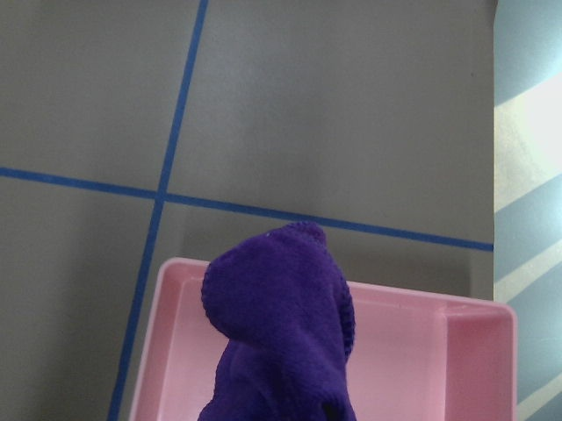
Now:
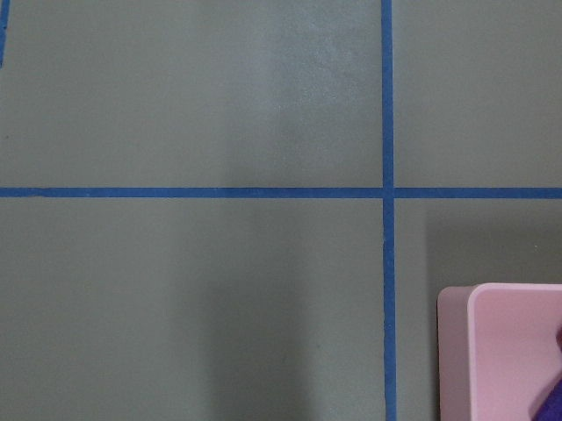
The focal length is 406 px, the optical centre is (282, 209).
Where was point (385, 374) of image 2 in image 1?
[124, 343]
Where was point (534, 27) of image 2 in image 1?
[295, 95]
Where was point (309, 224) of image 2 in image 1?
[88, 210]
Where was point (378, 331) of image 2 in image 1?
[126, 306]
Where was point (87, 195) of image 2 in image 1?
out of view
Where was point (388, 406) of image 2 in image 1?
[120, 371]
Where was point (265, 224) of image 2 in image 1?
[49, 205]
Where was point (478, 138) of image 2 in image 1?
[239, 166]
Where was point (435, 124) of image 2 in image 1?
[209, 150]
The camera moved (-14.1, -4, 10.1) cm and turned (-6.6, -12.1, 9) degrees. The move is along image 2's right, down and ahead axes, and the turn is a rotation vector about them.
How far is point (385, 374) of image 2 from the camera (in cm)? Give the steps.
In image 1: (124, 343)
Lens distortion: small
Corrected for the turn = (124, 343) rotated by (6.6, 12.1, -9) degrees = (237, 302)
Shift in x = 237 − 385 = -148 px
Pixels from centre = 237 − 282 = -45 px
Depth = (focal length × move right − pixels from centre × move ahead) / shift = (406 × (-14.1) − (-45) × 10.1) / (-148) = (-5724.6 − (-454.5)) / (-148) = -5270.1 / (-148) = 35.6 cm
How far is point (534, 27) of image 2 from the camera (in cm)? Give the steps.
In image 1: (295, 95)
Lens distortion: small
Corrected for the turn = (295, 95) rotated by (6.6, 12.1, -9) degrees = (361, 31)
Shift in x = 361 − 534 = -173 px
Pixels from centre = 361 − 282 = 79 px
Depth = (focal length × move right − pixels from centre × move ahead) / shift = (406 × (-14.1) − 79 × 10.1) / (-173) = (-5724.6 − 797.9) / (-173) = -6522.5 / (-173) = 37.7 cm
